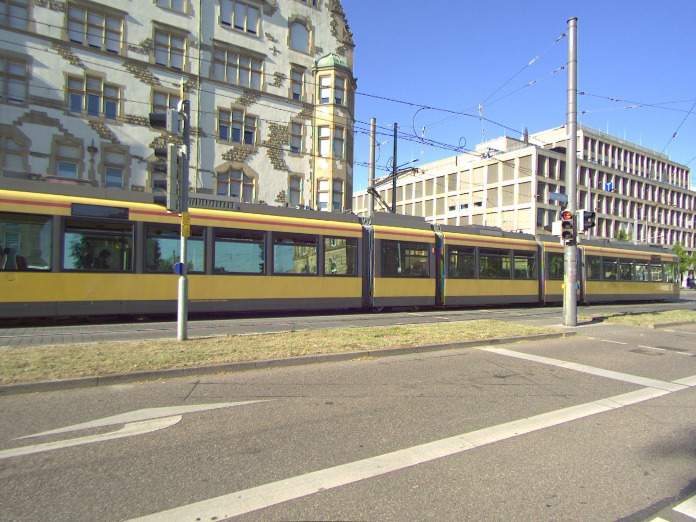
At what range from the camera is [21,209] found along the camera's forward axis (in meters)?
9.19

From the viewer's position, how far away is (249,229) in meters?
12.2

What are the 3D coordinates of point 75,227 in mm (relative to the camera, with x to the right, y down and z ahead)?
(-6454, -767, 9764)

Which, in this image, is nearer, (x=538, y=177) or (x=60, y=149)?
(x=60, y=149)

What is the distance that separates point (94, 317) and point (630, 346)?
476 inches

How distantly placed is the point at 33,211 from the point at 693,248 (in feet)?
330

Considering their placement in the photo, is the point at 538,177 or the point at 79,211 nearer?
the point at 79,211

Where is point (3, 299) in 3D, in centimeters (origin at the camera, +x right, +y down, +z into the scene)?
(-756, 82, 897)

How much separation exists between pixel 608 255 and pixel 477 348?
82.9 ft

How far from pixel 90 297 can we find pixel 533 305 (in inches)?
666

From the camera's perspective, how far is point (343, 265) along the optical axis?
567 inches

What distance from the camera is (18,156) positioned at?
20.6m

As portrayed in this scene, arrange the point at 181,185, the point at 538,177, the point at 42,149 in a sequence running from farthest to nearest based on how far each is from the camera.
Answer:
the point at 538,177
the point at 42,149
the point at 181,185

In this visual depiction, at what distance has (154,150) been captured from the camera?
23.2ft

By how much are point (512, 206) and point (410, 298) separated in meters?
55.4

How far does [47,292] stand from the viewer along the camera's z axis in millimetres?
9445

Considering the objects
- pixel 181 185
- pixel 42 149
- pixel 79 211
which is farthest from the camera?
pixel 42 149

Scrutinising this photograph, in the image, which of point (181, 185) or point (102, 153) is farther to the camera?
point (102, 153)

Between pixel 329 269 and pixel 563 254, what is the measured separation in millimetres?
6890

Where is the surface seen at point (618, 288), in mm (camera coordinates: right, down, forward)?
(14985, 1469, 24685)

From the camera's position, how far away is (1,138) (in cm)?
2024

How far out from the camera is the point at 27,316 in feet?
31.4

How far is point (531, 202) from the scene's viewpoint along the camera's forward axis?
63287mm
